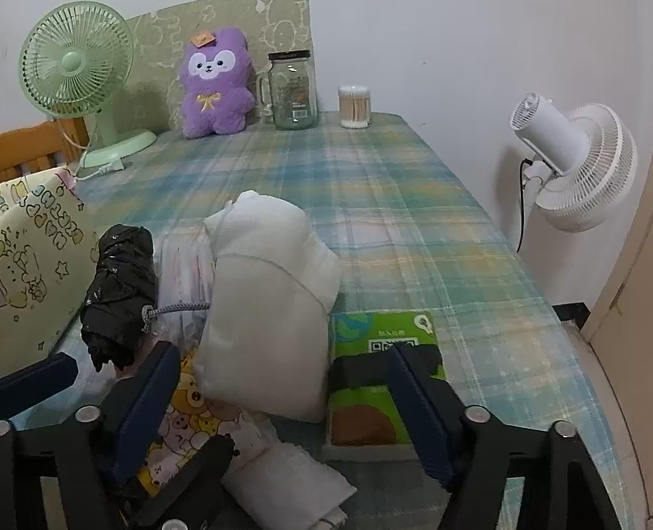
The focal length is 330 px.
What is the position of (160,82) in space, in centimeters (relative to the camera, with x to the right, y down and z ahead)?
(-34.5, -39.7, 57.4)

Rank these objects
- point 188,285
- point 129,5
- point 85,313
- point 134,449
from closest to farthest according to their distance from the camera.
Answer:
point 134,449
point 85,313
point 188,285
point 129,5

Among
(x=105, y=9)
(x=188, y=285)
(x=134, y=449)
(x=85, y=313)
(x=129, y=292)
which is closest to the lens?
(x=134, y=449)

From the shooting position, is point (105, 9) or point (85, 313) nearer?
point (85, 313)

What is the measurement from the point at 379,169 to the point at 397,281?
0.204 meters

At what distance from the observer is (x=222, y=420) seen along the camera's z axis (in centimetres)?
11.8

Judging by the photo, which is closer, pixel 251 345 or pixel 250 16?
pixel 251 345

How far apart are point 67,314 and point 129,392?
174 mm

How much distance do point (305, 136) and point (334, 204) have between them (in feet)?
0.810

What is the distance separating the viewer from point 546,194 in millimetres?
564

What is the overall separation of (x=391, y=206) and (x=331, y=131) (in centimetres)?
28.2

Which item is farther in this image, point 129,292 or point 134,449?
point 129,292

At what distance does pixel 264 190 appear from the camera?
1.140ft

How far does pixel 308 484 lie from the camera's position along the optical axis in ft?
0.365

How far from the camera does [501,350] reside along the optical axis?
17.6cm

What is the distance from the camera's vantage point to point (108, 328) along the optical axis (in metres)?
0.139

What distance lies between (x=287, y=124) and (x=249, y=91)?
12.9 centimetres

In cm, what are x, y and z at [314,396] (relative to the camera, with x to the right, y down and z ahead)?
(-0.4, 5.6, 13.5)

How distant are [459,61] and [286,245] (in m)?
0.683

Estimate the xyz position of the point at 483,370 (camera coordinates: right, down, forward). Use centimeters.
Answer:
(9.0, 5.9, 16.7)

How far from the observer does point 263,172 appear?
393mm

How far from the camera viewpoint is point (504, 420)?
0.461 feet

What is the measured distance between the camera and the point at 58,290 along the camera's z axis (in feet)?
0.576
